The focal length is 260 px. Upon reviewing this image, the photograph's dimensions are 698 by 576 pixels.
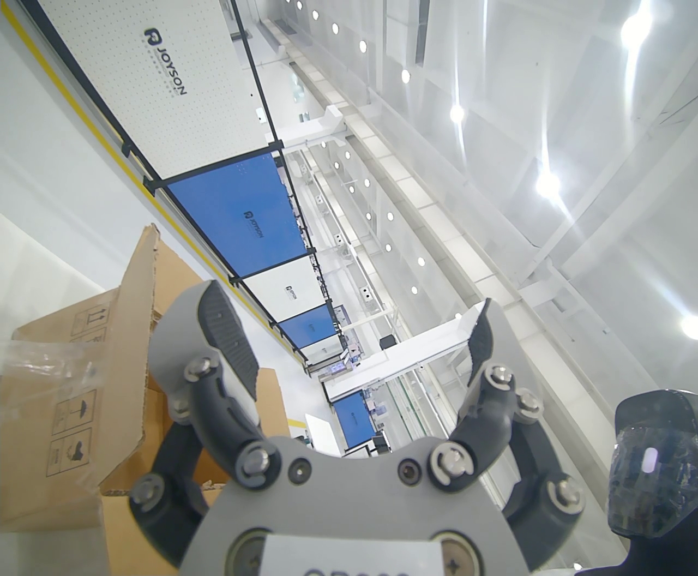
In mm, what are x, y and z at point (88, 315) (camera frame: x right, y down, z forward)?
(-292, 29, 267)

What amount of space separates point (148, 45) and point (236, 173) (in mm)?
989

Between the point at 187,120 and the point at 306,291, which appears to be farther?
the point at 306,291

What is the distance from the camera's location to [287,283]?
12.420ft

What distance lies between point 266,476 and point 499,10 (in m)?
5.625

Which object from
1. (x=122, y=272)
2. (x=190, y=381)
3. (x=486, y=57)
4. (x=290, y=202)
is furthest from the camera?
(x=486, y=57)

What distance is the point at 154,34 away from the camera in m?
1.440

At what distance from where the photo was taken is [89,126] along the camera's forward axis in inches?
61.08

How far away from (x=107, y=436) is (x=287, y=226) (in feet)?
9.745

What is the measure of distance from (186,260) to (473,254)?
5272 millimetres

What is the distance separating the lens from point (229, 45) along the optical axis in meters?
1.619

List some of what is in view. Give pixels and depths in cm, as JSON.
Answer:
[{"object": "box", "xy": [71, 394], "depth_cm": 23.9}]

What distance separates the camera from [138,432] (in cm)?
18.0

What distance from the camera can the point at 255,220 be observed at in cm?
276.2

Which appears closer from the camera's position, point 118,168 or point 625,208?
point 118,168

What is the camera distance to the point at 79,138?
1.435m

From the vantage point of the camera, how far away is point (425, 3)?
4328 mm

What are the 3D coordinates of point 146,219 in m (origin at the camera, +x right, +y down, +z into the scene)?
(-1.586, -0.521, 1.898)
